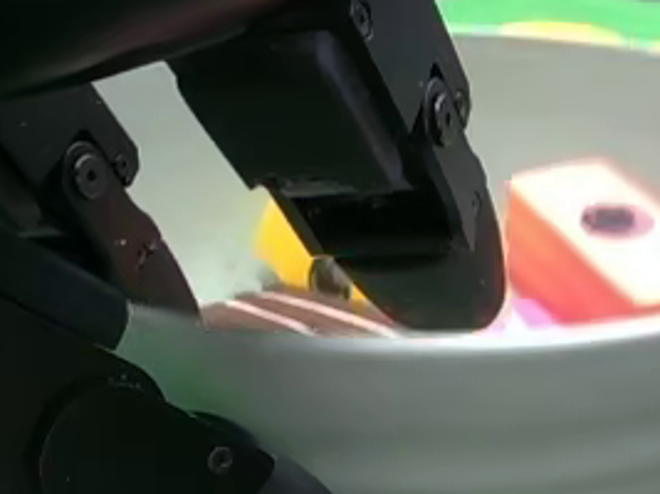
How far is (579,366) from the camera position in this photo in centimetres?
13.9

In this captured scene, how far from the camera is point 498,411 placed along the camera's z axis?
141mm

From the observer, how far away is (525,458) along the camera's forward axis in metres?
0.148

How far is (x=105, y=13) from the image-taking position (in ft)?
0.269

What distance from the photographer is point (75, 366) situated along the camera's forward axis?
10.8 cm

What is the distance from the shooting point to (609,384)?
0.142 metres

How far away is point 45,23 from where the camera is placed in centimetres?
7.7

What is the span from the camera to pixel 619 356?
0.139 metres

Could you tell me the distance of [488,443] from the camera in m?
0.145
